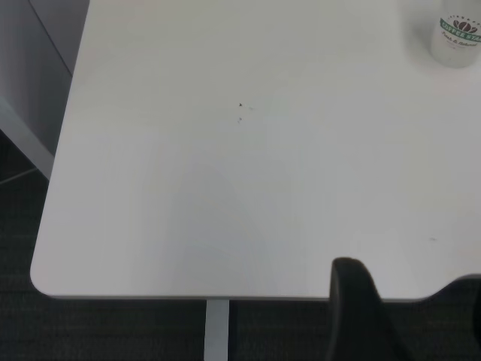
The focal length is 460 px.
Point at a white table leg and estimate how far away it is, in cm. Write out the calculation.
Location: (216, 342)
Edges: (205, 330), (228, 330)
Size in the image = 228 - 205 = 23 px
True size: about 5.9 cm
Distance from the camera = focal length * true size / size in the image = 460 * 5.9 / 23 = 118.0 cm
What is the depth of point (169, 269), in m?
0.477
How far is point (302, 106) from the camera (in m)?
0.560
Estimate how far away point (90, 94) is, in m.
0.580
